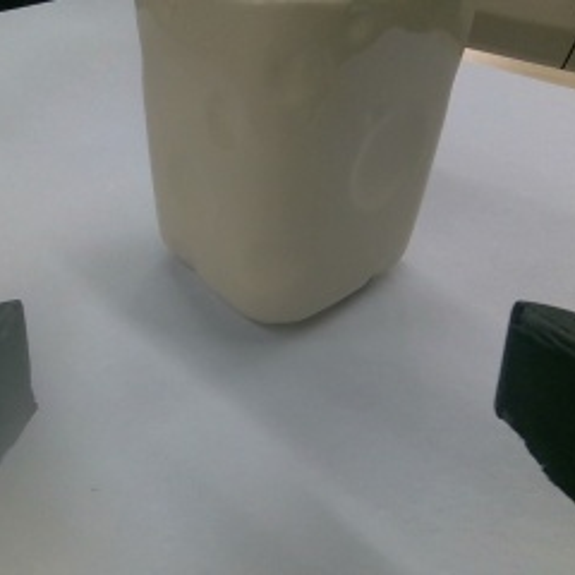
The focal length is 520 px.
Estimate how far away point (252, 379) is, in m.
0.17
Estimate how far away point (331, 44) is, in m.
0.12
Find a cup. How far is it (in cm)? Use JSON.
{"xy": [300, 144], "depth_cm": 13.3}
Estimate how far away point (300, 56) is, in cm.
11.9
